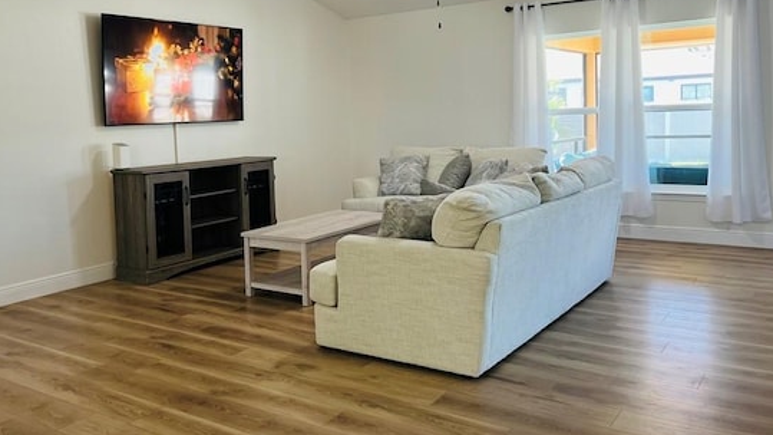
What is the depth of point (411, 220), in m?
3.283
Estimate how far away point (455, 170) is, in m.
6.023
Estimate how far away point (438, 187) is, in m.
5.836
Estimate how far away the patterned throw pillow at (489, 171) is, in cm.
574.6
